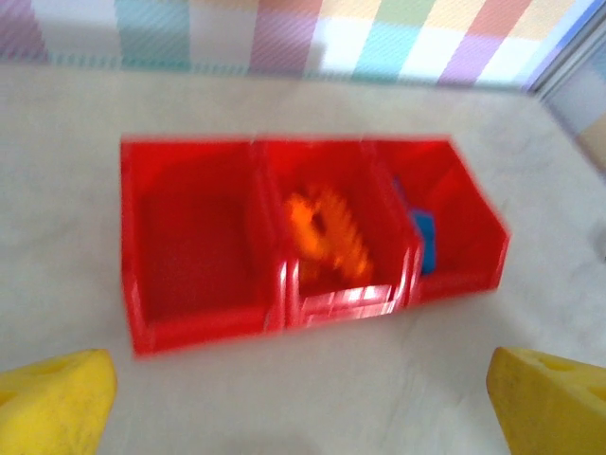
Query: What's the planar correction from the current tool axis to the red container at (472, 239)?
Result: 7.6in to the right, 4.7in down
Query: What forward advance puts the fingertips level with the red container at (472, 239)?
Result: 11.7in
